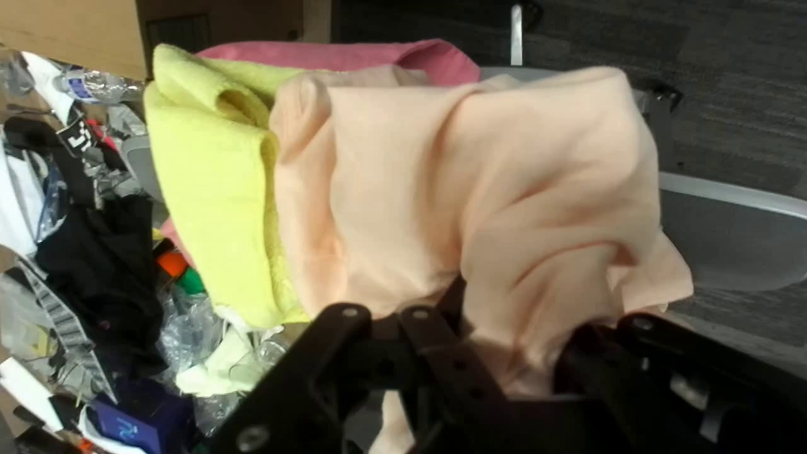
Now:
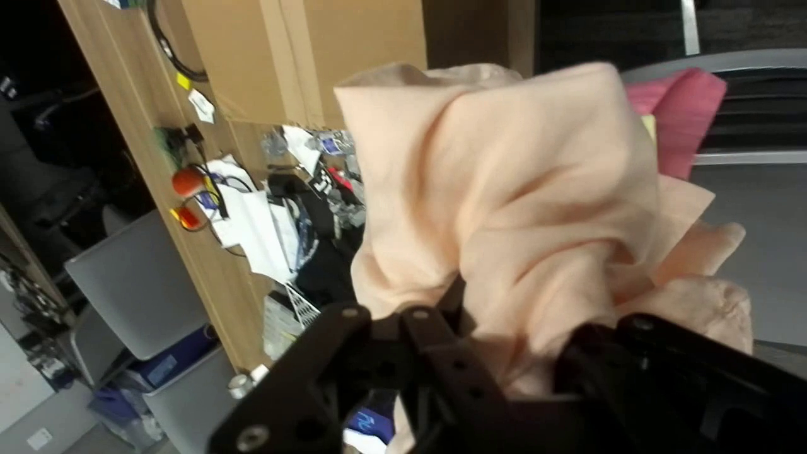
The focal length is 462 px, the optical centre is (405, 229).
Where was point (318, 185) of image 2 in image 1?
[73, 140]
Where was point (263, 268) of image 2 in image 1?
[2, 238]
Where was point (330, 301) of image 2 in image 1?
[73, 286]
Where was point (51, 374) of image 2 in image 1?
out of view
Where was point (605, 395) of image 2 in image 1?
on the gripper
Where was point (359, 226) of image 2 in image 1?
[126, 197]
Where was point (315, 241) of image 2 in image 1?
[66, 209]
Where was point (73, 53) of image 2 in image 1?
out of view
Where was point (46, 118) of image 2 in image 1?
out of view
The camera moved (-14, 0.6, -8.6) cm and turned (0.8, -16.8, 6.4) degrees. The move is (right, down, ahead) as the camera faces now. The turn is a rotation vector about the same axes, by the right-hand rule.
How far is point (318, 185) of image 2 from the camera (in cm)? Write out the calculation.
In image 1: (73, 140)
Lens distortion: small
Without the rotation = (73, 140) rotated by (-0.8, 16.8, -6.4) degrees = (241, 184)
Shift in x = 241 - 318 = -77 px
Pixels from centre = 241 - 405 = -164 px
Depth = (focal length × move right - pixels from centre × move ahead) / shift = (462 × (-14) - (-164) × (-8.6)) / (-77) = (-6468 - 1410.4) / (-77) = -7878.4 / (-77) = 102.3 cm
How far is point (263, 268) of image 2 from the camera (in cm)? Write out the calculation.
In image 1: (2, 238)
Lens distortion: small
Without the rotation = (2, 238) rotated by (-0.8, 16.8, -6.4) degrees = (199, 273)
Shift in x = 199 - 263 = -64 px
Pixels from centre = 199 - 405 = -206 px
Depth = (focal length × move right - pixels from centre × move ahead) / shift = (462 × (-14) - (-206) × (-8.6)) / (-64) = (-6468 - 1771.6) / (-64) = -8239.6 / (-64) = 128.7 cm
